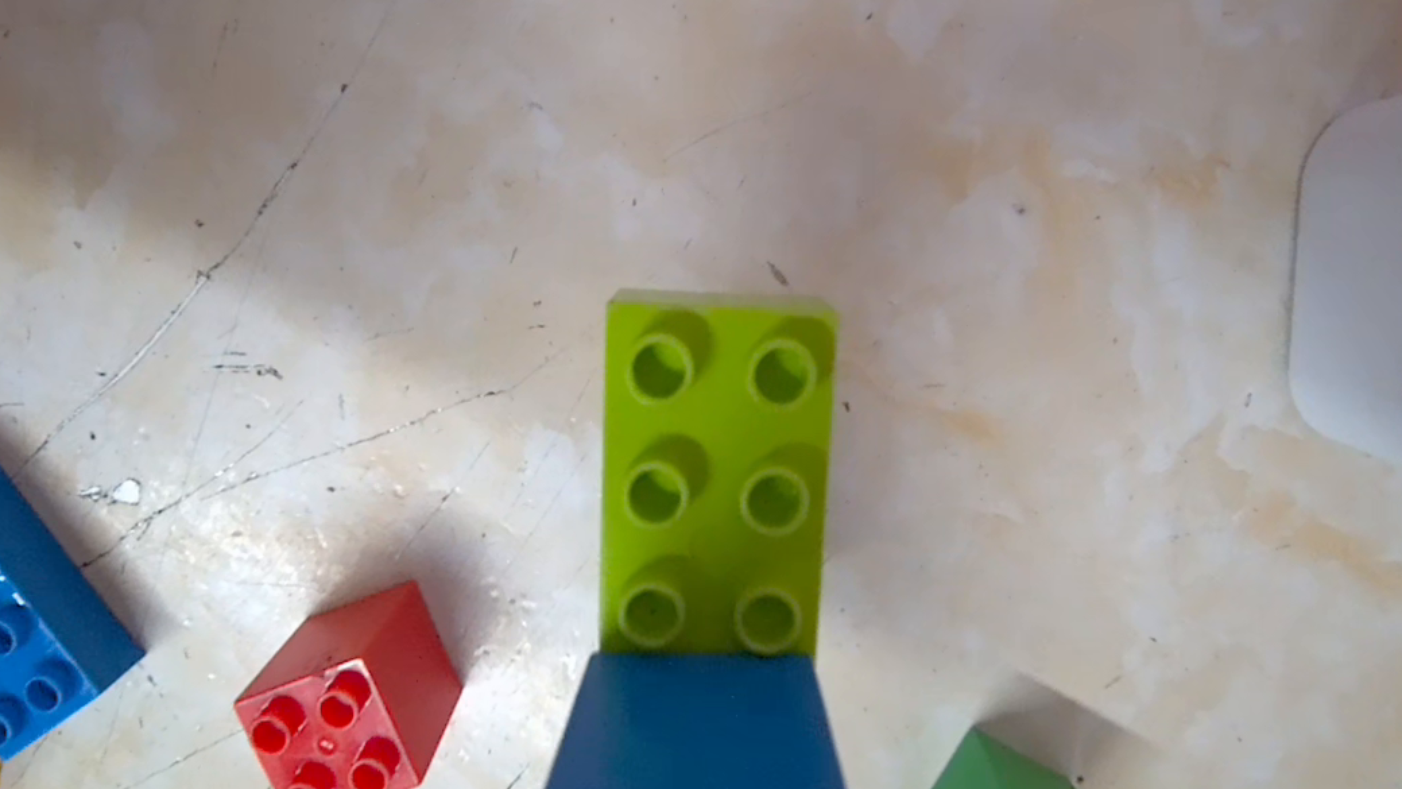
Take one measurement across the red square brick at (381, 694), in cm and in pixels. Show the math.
Physical size ≈ 4.8 cm
Opposite edges: (252, 747), (453, 666)
Size in the image = √((453 - 252)² + (747 - 666)²) = 217 px
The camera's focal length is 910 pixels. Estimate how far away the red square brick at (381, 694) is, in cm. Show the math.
Depth = focal length · physical size / size in the image = 910 · 4.8 / 217 = 20.1 cm
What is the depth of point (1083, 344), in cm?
21.8
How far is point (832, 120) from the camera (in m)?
0.21
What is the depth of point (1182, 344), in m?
0.22
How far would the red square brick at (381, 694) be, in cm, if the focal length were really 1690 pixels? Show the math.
Depth = focal length · physical size / size in the image = 1690 · 4.8 / 217 = 37.4 cm
